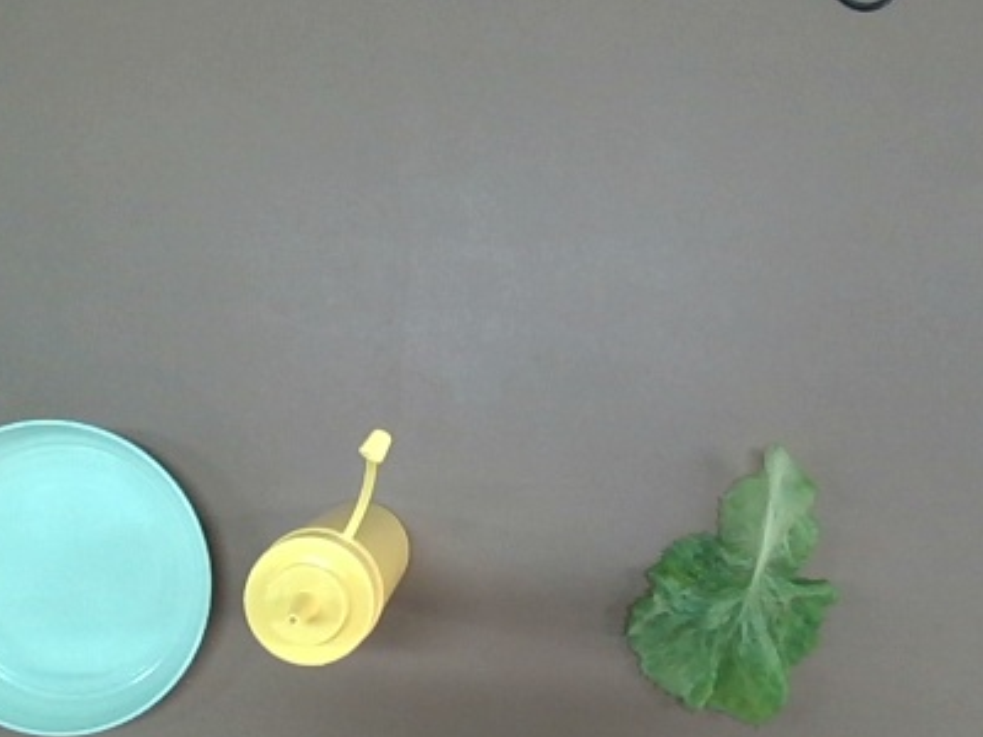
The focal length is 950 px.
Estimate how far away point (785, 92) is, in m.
0.581
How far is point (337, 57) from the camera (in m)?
0.585
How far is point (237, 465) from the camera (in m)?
0.602
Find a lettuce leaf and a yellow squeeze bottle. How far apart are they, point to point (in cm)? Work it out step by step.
Lettuce leaf: at (718, 630), depth ≈ 58.8 cm
Yellow squeeze bottle: at (320, 585), depth ≈ 43.1 cm
Difference across the image ≈ 22.4 cm
Depth difference = 58.8 - 43.1 = 15.7 cm
Total distance = √(difference across the image² + depth difference²) = √(22.4² + 15.7²) = 27.4 cm
